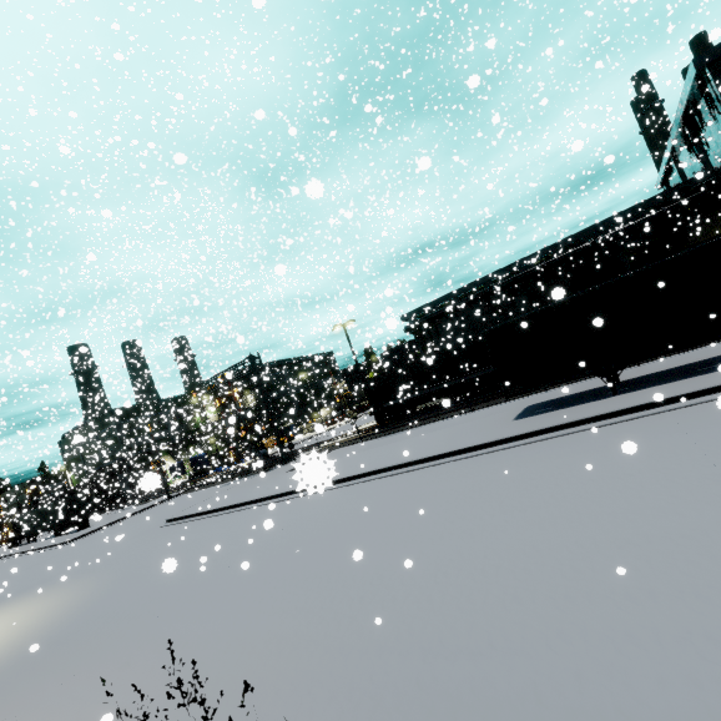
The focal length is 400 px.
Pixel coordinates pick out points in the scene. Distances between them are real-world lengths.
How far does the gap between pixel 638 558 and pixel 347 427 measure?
4897 cm

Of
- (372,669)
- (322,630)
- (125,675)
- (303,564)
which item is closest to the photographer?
(372,669)

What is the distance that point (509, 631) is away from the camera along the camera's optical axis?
4478 millimetres

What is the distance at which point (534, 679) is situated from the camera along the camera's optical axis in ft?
12.2

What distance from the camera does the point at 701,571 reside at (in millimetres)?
4326

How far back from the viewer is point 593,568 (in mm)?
5078

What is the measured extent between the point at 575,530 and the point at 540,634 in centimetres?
237

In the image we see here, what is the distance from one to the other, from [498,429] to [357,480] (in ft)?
18.7

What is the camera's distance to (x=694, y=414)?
31.0 feet

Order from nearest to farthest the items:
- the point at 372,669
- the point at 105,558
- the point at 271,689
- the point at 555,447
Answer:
the point at 372,669 → the point at 271,689 → the point at 555,447 → the point at 105,558

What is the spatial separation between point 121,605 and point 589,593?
11705 mm

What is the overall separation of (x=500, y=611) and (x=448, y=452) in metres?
9.11

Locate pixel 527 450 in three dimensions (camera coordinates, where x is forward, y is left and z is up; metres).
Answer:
(11.51, -4.84, -2.67)

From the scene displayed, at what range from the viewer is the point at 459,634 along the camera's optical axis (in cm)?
473

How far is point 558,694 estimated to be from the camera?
3.49m

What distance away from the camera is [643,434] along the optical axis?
935 centimetres

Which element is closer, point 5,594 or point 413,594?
point 413,594

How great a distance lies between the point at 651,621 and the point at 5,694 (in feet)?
37.1

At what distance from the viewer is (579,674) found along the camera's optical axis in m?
3.61

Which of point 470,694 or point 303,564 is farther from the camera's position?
point 303,564

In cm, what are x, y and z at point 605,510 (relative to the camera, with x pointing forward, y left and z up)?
(643, -399, -247)

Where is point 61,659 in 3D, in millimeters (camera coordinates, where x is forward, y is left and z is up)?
(8522, 6408, -6438)

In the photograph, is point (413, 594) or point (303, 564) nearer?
point (413, 594)
